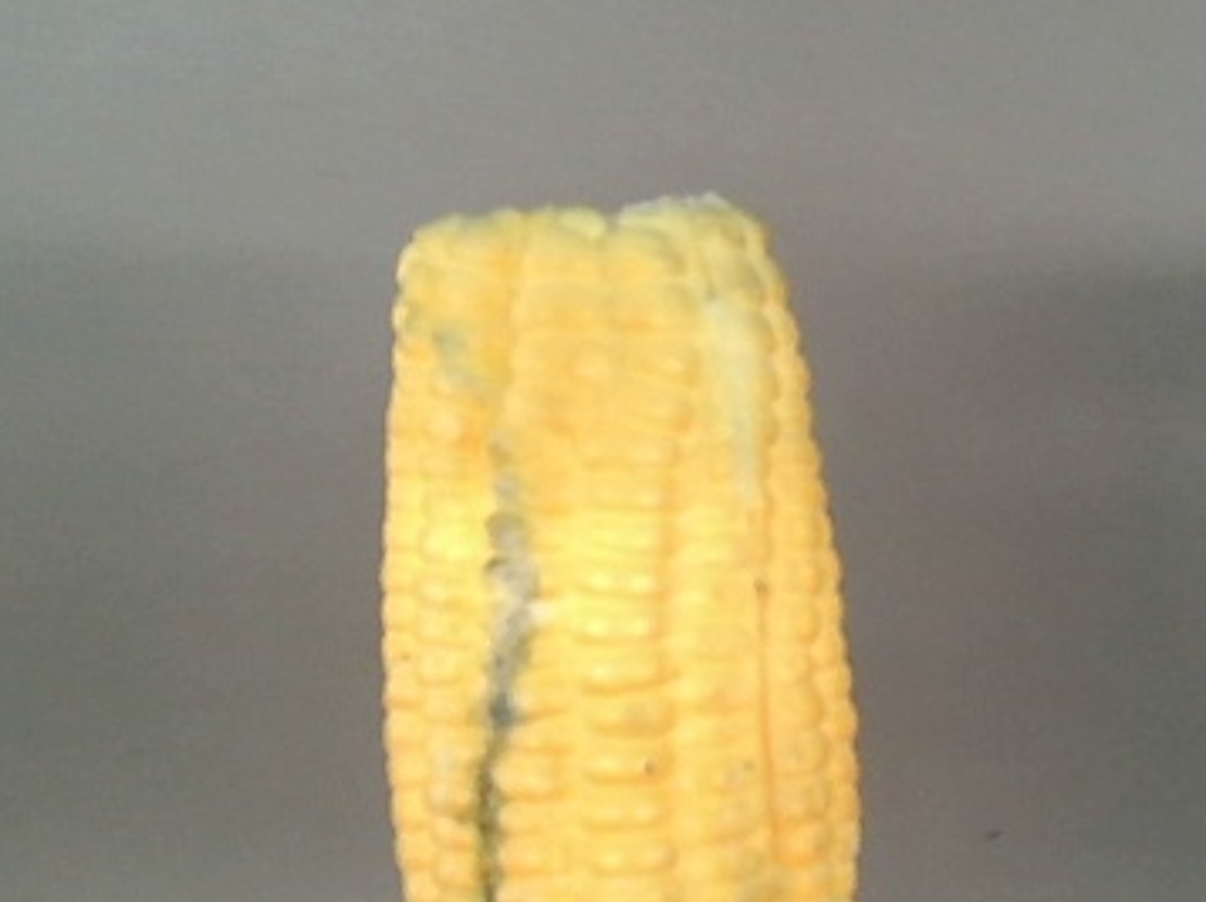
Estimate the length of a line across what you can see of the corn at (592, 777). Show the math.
Physical span: about 4.4 cm
Edges: (392, 788), (854, 764)
Span in pixels = sqrt((854 - 392)^2 + (788 - 764)^2) = 463 px
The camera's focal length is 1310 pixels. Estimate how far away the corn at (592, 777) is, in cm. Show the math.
Depth = focal length * physical span / span in pixels = 1310 * 4.4 / 463 = 12.4 cm
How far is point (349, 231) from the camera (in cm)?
27.7
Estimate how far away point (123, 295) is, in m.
0.28
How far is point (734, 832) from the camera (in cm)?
11.9
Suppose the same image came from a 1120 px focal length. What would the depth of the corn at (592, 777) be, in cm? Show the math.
Depth = focal length * physical span / span in pixels = 1120 * 4.4 / 463 = 10.6 cm
